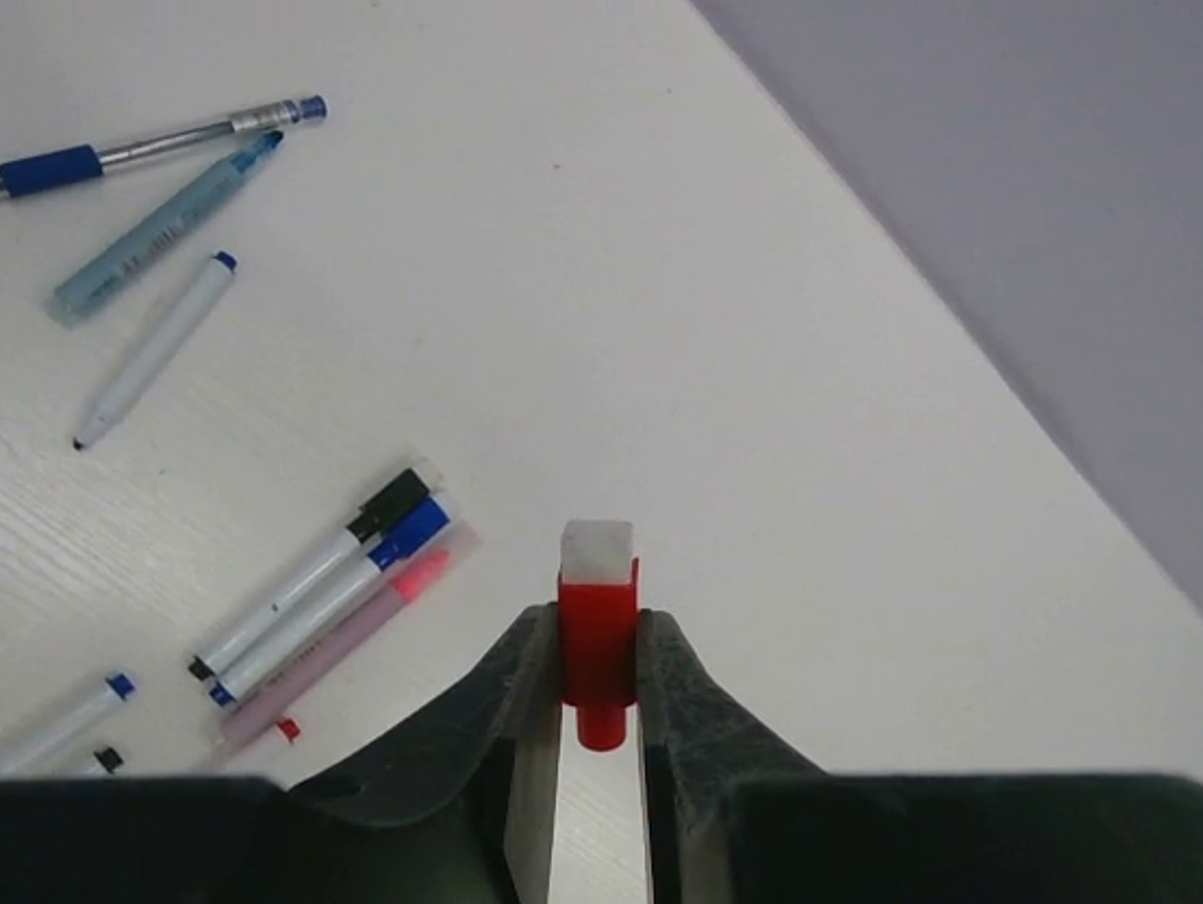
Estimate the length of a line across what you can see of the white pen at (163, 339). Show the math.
Actual size ≈ 8.6 cm
Edge pixels: (76, 448), (232, 255)
Size in the image = √((232 − 76)² + (448 − 255)²) = 248 px
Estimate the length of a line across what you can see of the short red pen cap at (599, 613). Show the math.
Actual size ≈ 4.2 cm
Edge pixels: (599, 520), (599, 750)
Size in the image = 750 − 520 = 230 px
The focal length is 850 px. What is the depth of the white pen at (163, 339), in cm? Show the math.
Depth = focal length × actual size / size in the image = 850 × 8.6 / 248 = 29.5 cm
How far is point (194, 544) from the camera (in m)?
0.291
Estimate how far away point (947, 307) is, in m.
0.492
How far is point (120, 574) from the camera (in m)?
0.279
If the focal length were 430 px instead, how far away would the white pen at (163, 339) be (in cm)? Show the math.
Depth = focal length × actual size / size in the image = 430 × 8.6 / 248 = 14.9 cm
